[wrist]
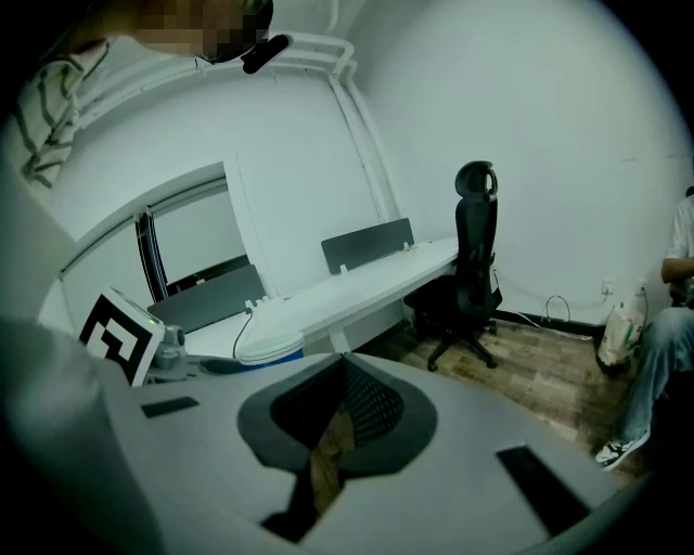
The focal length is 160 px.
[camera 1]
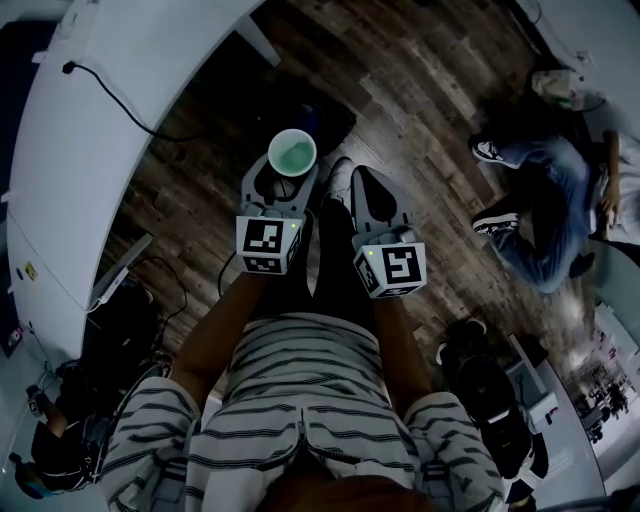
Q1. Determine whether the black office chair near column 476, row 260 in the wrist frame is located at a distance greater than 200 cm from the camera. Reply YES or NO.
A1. NO

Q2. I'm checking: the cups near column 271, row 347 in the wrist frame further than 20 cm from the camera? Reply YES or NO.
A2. NO

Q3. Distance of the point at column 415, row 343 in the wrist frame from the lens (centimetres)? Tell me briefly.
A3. It's roughly 128.8 cm from the lens.

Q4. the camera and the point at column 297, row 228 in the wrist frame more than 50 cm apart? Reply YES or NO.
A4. YES

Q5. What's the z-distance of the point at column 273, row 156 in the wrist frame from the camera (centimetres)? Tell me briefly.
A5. The depth is 100.1 cm.

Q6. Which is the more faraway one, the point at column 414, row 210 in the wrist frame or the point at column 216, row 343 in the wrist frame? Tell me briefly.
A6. The point at column 414, row 210 in the wrist frame is the farther one.

